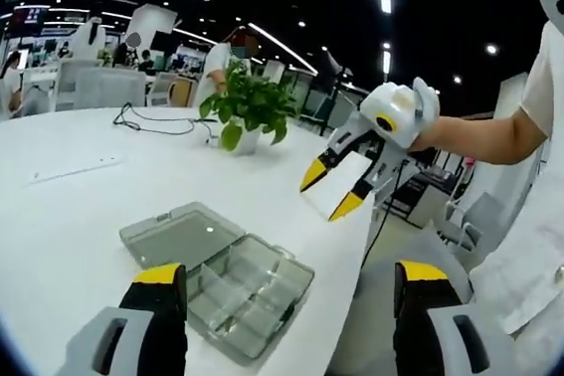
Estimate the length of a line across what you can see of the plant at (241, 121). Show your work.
Physical span ~ 26.4 cm
Opposite edges: (227, 150), (264, 80)
Apparent span = sqrt((264 - 227)**2 + (150 - 80)**2) = 79 px
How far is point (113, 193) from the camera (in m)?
0.298
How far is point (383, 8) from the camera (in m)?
2.172
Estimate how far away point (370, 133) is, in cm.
25.7
